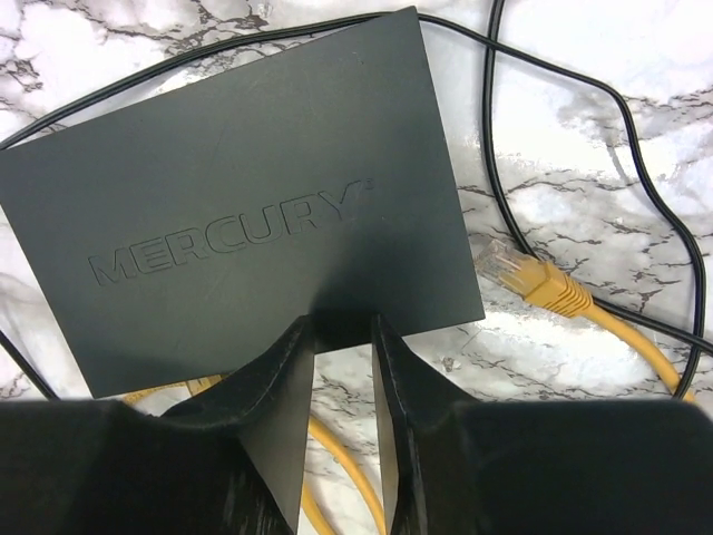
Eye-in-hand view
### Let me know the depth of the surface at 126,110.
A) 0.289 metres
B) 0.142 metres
B) 0.142 metres

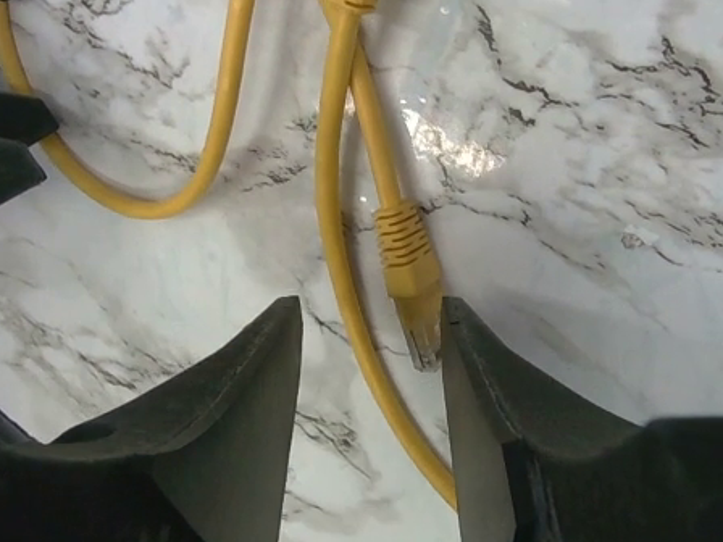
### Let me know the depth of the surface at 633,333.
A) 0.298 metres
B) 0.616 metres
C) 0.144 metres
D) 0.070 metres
C) 0.144 metres

